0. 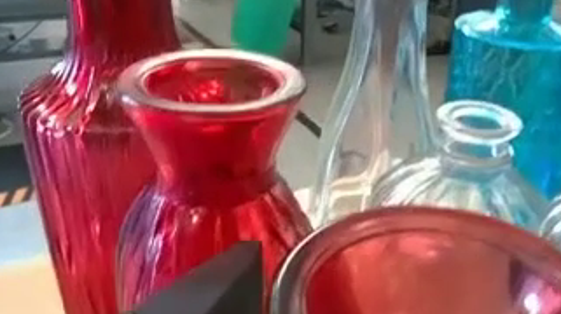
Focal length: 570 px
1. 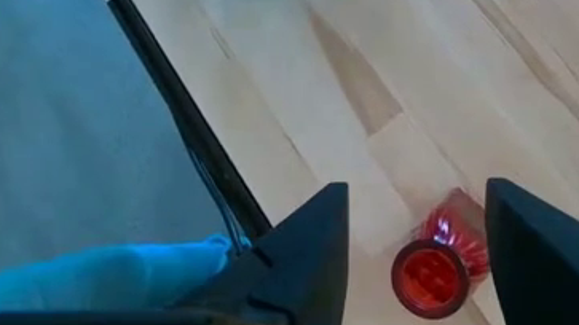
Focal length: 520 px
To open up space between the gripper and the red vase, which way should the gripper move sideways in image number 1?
left

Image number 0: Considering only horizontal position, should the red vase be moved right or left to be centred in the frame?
right

